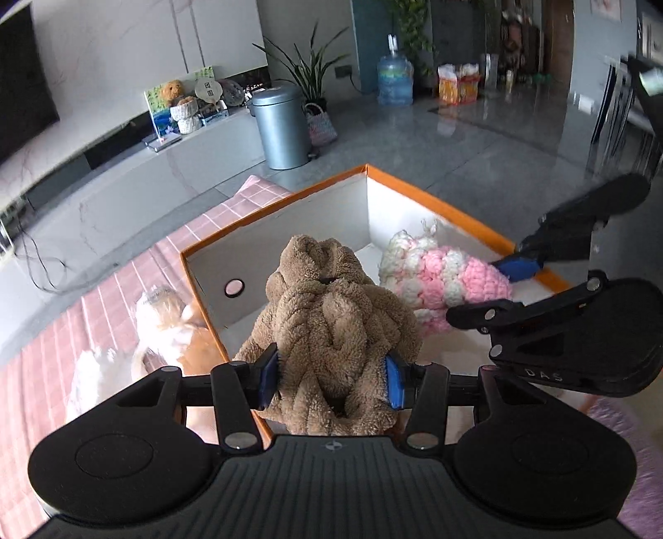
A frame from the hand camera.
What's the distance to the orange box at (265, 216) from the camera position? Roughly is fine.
approx. 11in
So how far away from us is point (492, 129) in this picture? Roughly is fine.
approx. 67in
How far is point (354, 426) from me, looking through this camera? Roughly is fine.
approx. 5in
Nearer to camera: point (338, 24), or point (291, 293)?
point (291, 293)
